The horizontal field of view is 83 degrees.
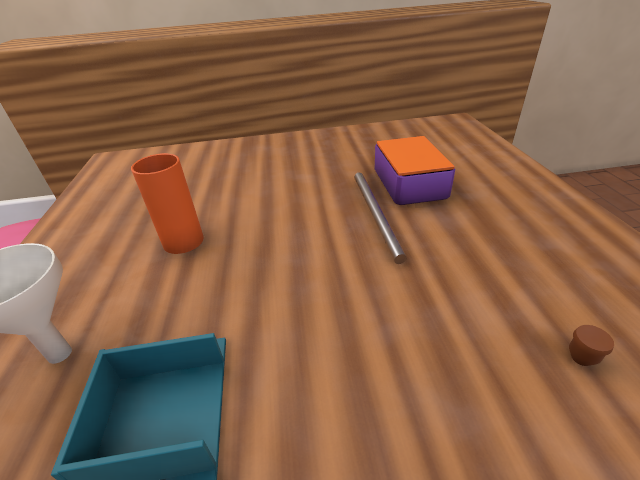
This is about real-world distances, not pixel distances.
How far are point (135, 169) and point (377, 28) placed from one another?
2.756 ft

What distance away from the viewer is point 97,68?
3.142 feet

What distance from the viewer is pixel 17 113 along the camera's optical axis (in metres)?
0.993

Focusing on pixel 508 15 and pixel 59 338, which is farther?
pixel 508 15

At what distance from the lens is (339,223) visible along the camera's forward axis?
1.730 feet

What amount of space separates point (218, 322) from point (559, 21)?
6.643ft

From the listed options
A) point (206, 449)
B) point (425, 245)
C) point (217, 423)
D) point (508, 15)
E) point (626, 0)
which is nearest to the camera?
point (206, 449)

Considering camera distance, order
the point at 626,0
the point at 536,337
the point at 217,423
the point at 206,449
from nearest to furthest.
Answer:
the point at 206,449, the point at 217,423, the point at 536,337, the point at 626,0

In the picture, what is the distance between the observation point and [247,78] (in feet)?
3.369

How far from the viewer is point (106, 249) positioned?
0.509 m

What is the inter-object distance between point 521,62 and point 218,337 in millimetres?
1221

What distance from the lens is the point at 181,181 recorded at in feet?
1.473

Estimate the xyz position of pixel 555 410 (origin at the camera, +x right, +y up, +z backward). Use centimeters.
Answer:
(19.5, -14.1, -30.0)

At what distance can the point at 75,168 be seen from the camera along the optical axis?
43.55 inches

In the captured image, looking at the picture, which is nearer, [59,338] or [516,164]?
[59,338]

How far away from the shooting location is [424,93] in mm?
1129

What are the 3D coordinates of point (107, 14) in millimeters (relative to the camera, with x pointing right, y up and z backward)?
(-805, 854, -1373)

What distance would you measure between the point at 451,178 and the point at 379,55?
0.670 meters

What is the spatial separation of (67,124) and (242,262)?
2.966 ft

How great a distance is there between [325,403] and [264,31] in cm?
96.4

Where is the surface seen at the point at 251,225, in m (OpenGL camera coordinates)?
(-0.101, 0.021, -0.536)

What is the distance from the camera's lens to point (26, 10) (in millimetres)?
1331
